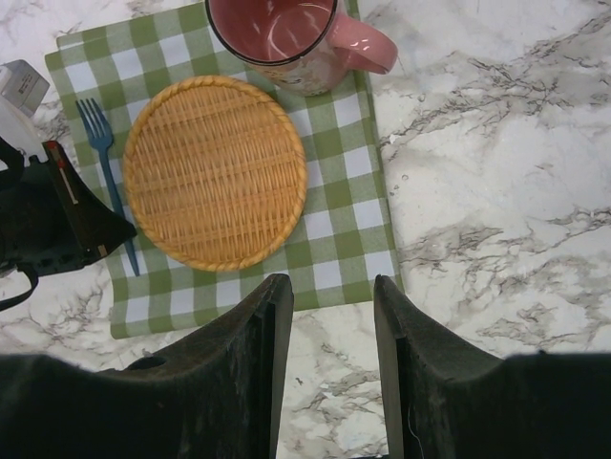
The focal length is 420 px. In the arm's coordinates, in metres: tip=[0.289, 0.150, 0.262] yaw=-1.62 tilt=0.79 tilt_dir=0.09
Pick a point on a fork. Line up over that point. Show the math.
Fork: at (97, 128)
Where the gripper would land: (378, 229)
Gap right in the image ~ -0.280 m
Gap up in the image ~ 0.100 m
Image right, in the arm's axes = (cos(yaw), sin(yaw)) = (cos(-1.62), sin(-1.62)) = (-0.049, -0.999)
Image up, in the arm's axes = (-sin(yaw), cos(yaw)) = (0.999, -0.049)
Move = gap right * image right + gap up * image up = -0.280 * (-0.049, -0.999) + 0.100 * (0.999, -0.049) = (0.114, 0.275) m
Goal = tip + move = (0.289, 0.150) + (0.114, 0.275) = (0.403, 0.425) m
Length of the move = sqrt(0.114**2 + 0.275**2) = 0.298 m
Lined up to begin with (within 0.02 m)? 0.298 >= 0.02, so no
